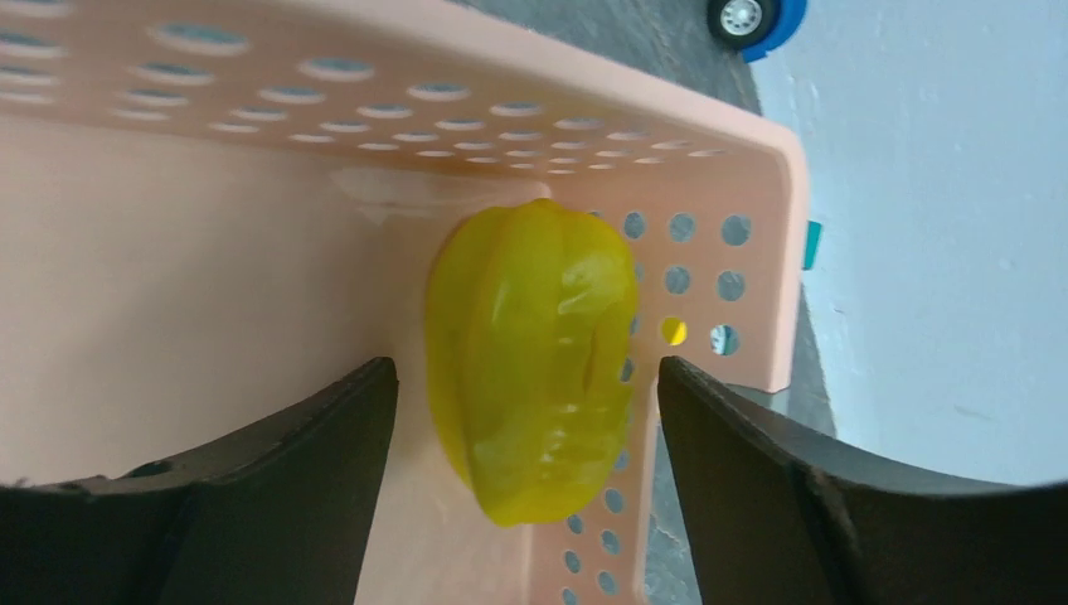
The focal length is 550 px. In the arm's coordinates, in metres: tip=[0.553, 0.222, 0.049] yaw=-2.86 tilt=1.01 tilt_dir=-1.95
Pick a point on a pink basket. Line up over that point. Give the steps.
Pink basket: at (190, 290)
Going straight down, the gripper lands at: (525, 365)
Offset right in the image ≈ -0.072 m
Offset up in the image ≈ 0.024 m
Image right, in the arm's axes = (cos(yaw), sin(yaw)) = (cos(-2.86), sin(-2.86)) = (-0.961, -0.278)
Image up, in the arm's axes = (-sin(yaw), cos(yaw)) = (0.278, -0.961)
Move = offset right × image right + offset up × image up = -0.072 × (-0.961, -0.278) + 0.024 × (0.278, -0.961) = (0.076, -0.003) m
Goal = tip + move = (0.553, 0.222) + (0.076, -0.003) = (0.629, 0.219) m
Distance to move = √(0.076² + (-0.003)²) = 0.076 m
Lined up already (within 0.02 m)? 0.076 ≥ 0.02, so no
